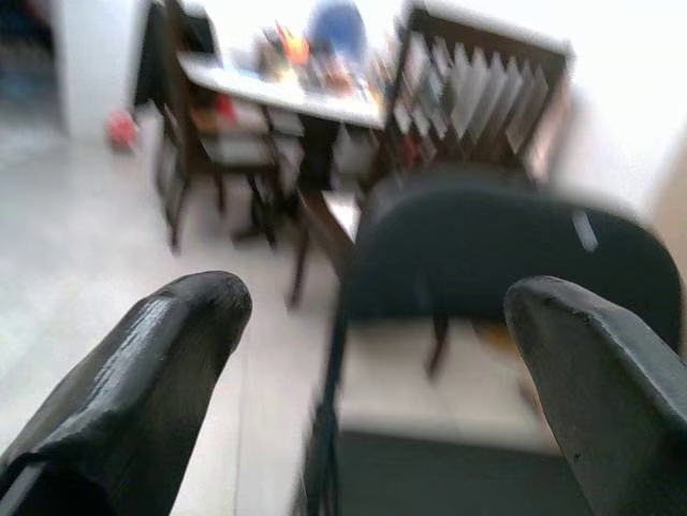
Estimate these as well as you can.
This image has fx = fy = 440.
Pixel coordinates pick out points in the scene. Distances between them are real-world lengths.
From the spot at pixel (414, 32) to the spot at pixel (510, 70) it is 22.0 cm.
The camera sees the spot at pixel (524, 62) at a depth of 86.1 cm.
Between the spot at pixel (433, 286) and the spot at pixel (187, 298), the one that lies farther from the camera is the spot at pixel (433, 286).
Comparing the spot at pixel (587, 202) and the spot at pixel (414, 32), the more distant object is the spot at pixel (414, 32).
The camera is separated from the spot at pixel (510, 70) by 86.2 cm.
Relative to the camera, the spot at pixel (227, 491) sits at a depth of 85.5 cm.
